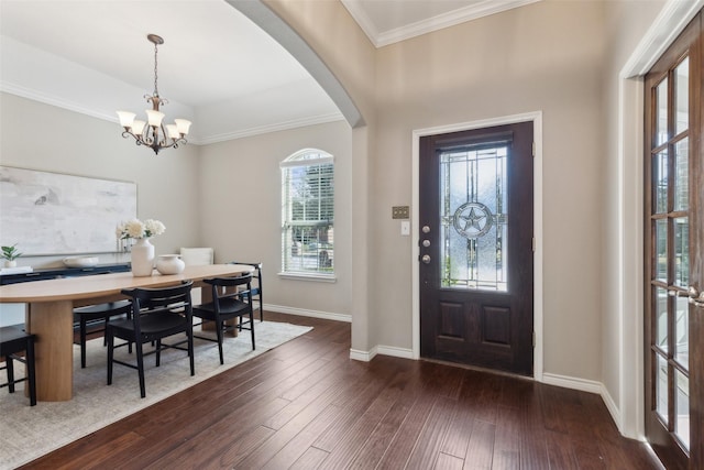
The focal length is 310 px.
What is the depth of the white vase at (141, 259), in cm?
309.8
